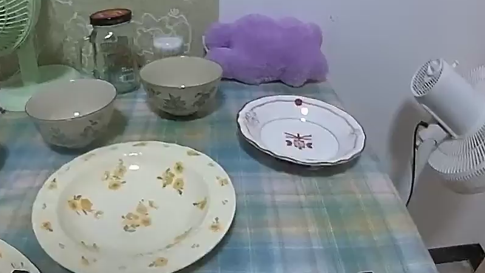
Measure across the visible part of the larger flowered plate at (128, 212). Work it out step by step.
Actual span ≈ 20.1 cm
Opposite edges: (35, 232), (234, 190)
Span in the image = √((234 − 35)² + (232 − 190)²) = 203 px
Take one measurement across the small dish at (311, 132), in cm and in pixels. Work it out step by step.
Actual span ≈ 17.5 cm
Opposite edges: (237, 118), (365, 143)
Span in the image = √((365 − 237)² + (143 − 118)²) = 130 px
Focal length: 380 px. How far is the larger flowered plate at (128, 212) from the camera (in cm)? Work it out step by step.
Depth = focal length × actual span ÷ span in the image = 380 × 20.1 ÷ 203 = 37.6 cm
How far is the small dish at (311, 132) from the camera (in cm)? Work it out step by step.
Depth = focal length × actual span ÷ span in the image = 380 × 17.5 ÷ 130 = 51.2 cm
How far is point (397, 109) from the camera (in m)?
0.789
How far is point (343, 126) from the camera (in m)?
0.504
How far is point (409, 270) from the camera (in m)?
0.321
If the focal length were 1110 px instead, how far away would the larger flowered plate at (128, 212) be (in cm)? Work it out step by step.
Depth = focal length × actual span ÷ span in the image = 1110 × 20.1 ÷ 203 = 109.9 cm
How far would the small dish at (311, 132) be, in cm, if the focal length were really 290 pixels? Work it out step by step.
Depth = focal length × actual span ÷ span in the image = 290 × 17.5 ÷ 130 = 39.0 cm
